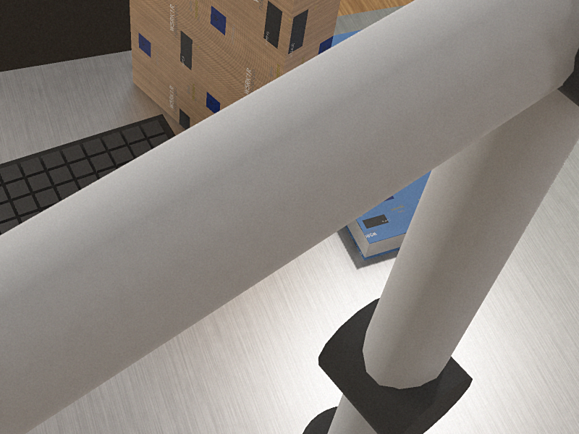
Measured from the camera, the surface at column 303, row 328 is 0.706 m away.
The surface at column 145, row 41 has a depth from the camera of 0.786 m.
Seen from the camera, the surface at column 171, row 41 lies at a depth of 0.751 m.
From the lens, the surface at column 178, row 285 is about 0.217 m away.
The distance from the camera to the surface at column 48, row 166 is 0.754 m.
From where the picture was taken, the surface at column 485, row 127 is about 0.256 m away.
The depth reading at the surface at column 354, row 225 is 0.756 m.
